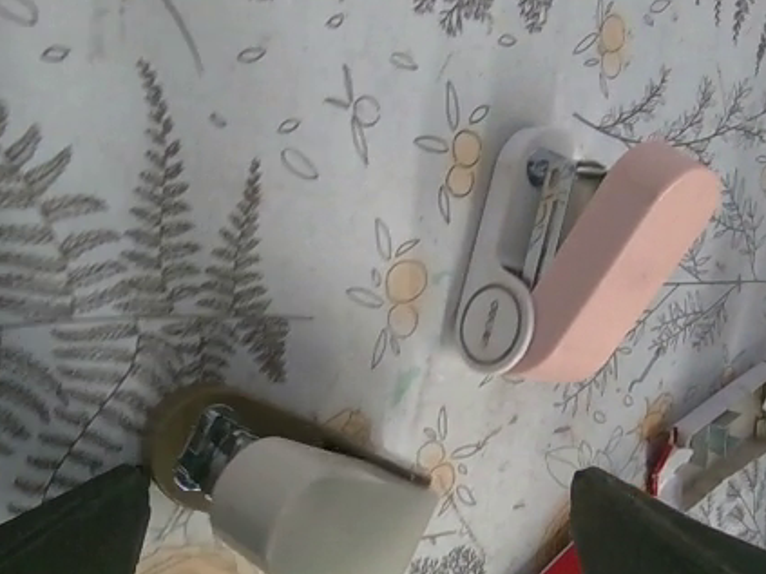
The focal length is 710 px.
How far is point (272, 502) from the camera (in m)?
0.120
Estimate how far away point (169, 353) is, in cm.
14.7
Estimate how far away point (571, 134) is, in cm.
18.5
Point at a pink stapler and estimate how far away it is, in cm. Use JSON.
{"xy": [578, 238], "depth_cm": 16.2}
